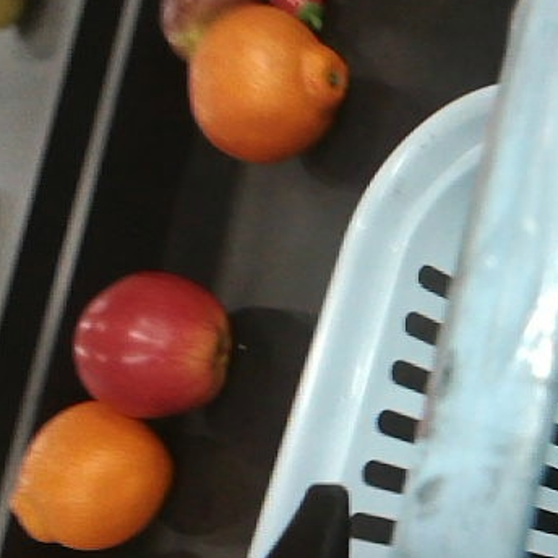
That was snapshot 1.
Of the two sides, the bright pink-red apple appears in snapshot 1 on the left.
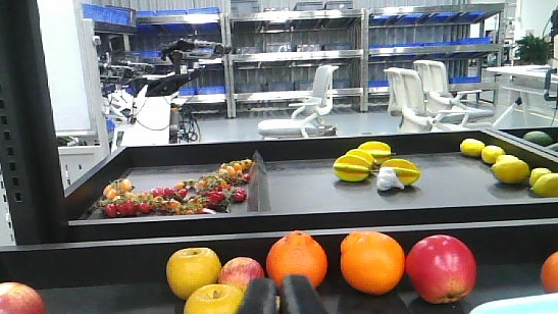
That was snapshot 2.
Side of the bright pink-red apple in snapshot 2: right.
